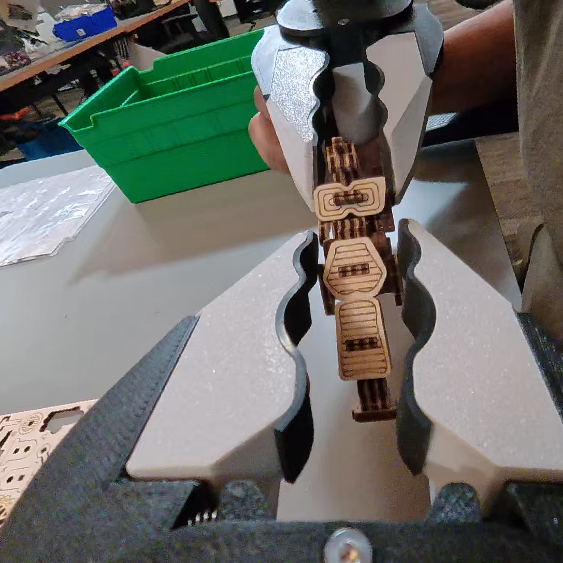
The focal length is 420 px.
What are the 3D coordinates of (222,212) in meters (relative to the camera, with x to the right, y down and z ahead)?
(-0.053, -0.070, 0.429)

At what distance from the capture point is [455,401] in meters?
0.07

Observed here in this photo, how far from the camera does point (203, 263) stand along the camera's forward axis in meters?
0.37

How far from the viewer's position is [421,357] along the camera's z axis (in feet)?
0.26

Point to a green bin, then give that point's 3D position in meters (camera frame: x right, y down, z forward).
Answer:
(182, 130), at (-0.094, -0.153, 0.440)

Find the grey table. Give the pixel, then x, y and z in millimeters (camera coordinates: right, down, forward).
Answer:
(74, 313), at (-162, 25, 378)

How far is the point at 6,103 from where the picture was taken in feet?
7.24

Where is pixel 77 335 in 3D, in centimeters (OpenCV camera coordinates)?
(-14.9, 4.0, 35.2)

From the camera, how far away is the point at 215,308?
0.10 metres

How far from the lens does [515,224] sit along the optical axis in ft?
4.00

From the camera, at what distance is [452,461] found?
0.06 m

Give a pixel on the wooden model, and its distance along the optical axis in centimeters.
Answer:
[357, 313], 12.7 centimeters

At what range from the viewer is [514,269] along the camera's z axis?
0.829 ft
